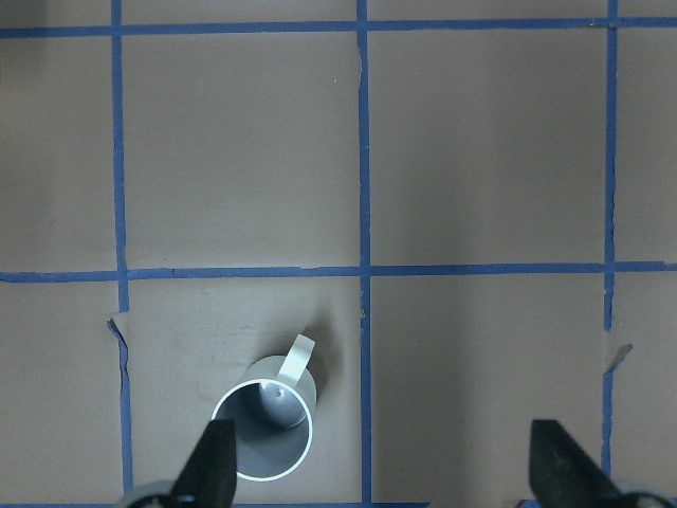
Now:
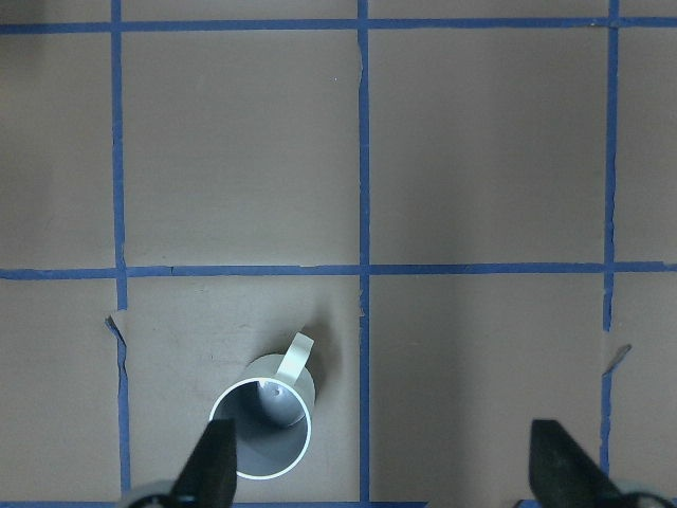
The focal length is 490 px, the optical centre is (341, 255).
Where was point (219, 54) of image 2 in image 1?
[219, 57]
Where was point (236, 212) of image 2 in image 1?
[237, 214]
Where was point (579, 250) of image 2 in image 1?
[579, 250]
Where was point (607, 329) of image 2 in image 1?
[608, 329]
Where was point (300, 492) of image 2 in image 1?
[302, 493]
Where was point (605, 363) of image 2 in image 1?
[606, 363]
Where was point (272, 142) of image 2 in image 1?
[272, 144]
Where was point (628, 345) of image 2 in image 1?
[630, 345]
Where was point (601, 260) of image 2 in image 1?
[601, 260]
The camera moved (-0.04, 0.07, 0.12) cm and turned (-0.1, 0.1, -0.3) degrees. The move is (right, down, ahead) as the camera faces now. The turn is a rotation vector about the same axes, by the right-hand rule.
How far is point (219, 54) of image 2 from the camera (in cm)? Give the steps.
In image 1: (219, 57)
Lens distortion: small
With the camera's turn undone = (219, 57) rotated by (0.1, -0.1, 0.3) degrees = (219, 55)
Parallax in y = 55 - 54 = 1 px, too small to triangulate
Depth by eye ≈ 47.8 cm
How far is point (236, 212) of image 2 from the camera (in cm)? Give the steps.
In image 1: (237, 214)
Lens distortion: small
With the camera's turn undone = (237, 214) rotated by (0.1, -0.1, 0.3) degrees = (236, 213)
Parallax in y = 213 - 212 = 1 px, too small to triangulate
Depth by eye ≈ 48.5 cm
